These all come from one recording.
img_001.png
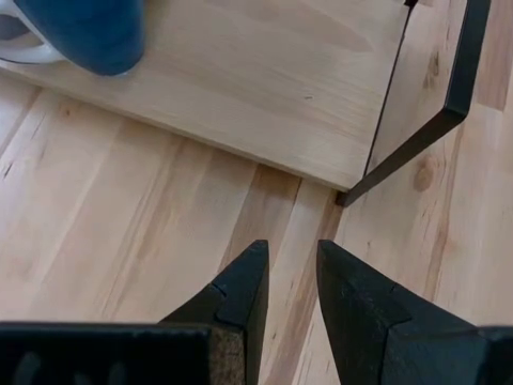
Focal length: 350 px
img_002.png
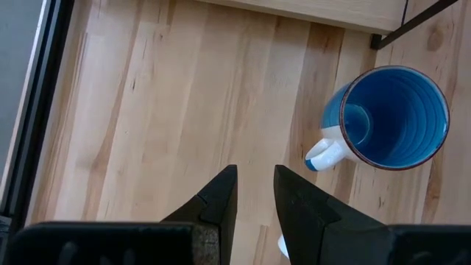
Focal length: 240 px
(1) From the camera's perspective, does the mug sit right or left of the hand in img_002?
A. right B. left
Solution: A
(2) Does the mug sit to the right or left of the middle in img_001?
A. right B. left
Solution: B
